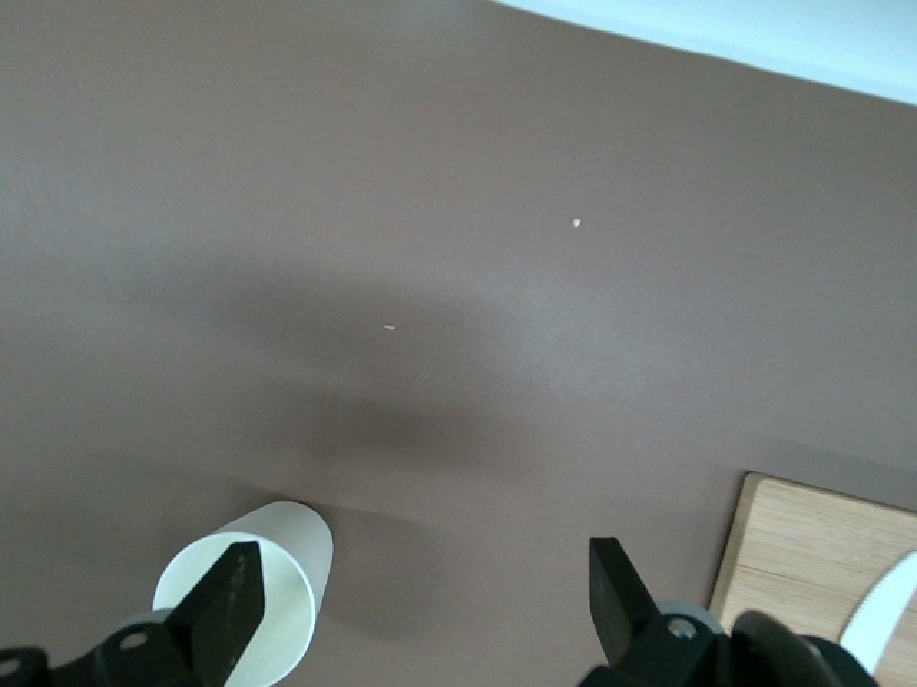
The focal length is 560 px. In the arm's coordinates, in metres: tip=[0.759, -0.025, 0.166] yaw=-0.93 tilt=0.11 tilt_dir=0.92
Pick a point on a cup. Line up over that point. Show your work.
Cup: pixel (291, 533)
Spot straight below the gripper: (449, 442)
Gap right in the picture ~ -0.078 m
Gap up in the picture ~ -0.036 m
Picture right, in the arm's axes = (cos(yaw), sin(yaw)) = (cos(-0.93), sin(-0.93)) = (0.598, -0.802)
Picture up, in the arm's axes = (-sin(yaw), cos(yaw)) = (0.802, 0.598)
Move = gap right * picture right + gap up * picture up = -0.078 * (0.598, -0.802) + (-0.036) * (0.802, 0.598) = (-0.076, 0.041) m
Target = tip + move = (0.759, -0.025) + (-0.076, 0.041) = (0.683, 0.016) m
Length of the move = sqrt((-0.076)**2 + 0.041**2) = 0.086 m
Already lined up (within 0.02 m)? 0.086 >= 0.02, so no
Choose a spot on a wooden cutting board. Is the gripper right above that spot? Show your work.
Wooden cutting board: pixel (807, 550)
Spot straight below the gripper: (449, 442)
Gap right in the picture ~ 0.205 m
Gap up in the picture ~ -0.062 m
Picture right, in the arm's axes = (cos(yaw), sin(yaw)) = (cos(-0.93), sin(-0.93)) = (0.598, -0.802)
Picture up, in the arm's axes = (-sin(yaw), cos(yaw)) = (0.802, 0.598)
Move = gap right * picture right + gap up * picture up = 0.205 * (0.598, -0.802) + (-0.062) * (0.802, 0.598) = (0.073, -0.201) m
Target = tip + move = (0.759, -0.025) + (0.073, -0.201) = (0.832, -0.226) m
Length of the move = sqrt(0.073**2 + (-0.201)**2) = 0.214 m
Lined up (within 0.02 m)? 0.214 >= 0.02, so no
